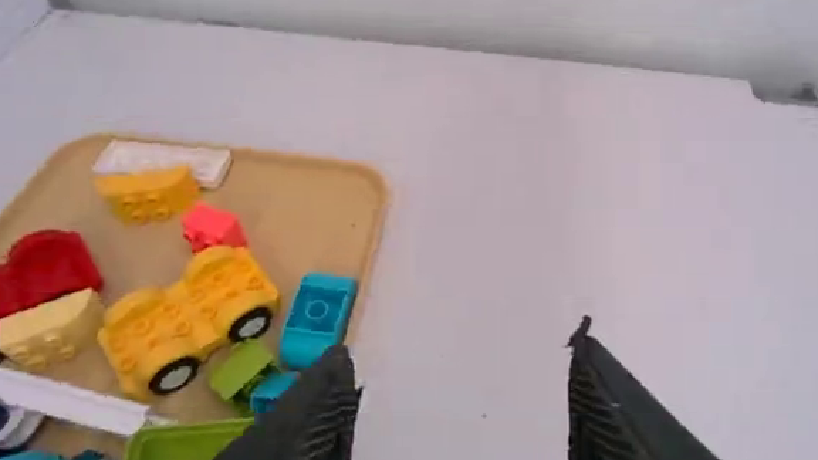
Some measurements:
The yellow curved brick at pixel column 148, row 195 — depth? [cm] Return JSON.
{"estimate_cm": 38.7}
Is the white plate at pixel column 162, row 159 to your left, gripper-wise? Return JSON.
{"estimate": true}
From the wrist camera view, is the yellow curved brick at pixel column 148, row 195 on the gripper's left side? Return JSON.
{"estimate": true}
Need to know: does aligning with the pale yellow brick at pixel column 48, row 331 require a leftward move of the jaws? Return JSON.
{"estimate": true}
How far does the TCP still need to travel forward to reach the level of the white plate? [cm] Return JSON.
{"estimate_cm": 31.9}
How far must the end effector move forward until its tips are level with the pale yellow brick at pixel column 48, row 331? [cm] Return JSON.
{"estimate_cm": 17.3}
